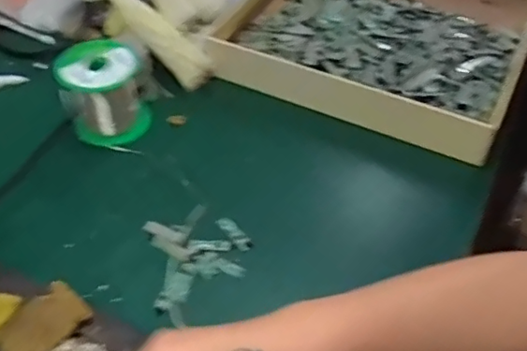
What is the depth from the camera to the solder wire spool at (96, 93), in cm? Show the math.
Edges: (87, 40), (121, 145)
True size across the line of sight ≈ 10.2 cm
Apparent size = √((121 − 87)² + (145 − 40)²) = 110 px
Focal length ≈ 580 px
Distance from the camera = focal length × true size / apparent size = 580 × 10.2 / 110 = 53.8 cm
